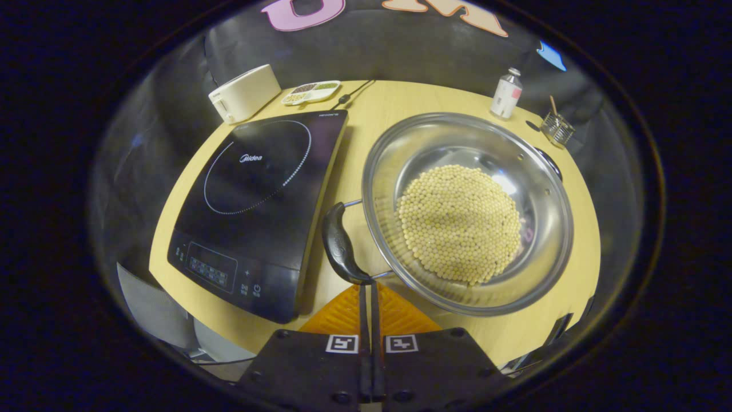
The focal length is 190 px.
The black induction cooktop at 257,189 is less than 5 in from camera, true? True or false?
False.
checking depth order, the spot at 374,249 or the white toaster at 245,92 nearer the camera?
The spot at 374,249.
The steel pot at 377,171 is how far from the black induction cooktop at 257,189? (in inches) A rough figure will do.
6 in.
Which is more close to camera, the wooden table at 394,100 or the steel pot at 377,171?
The steel pot.
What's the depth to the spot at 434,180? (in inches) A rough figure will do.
9 in.
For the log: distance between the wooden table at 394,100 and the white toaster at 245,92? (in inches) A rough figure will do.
16 in.
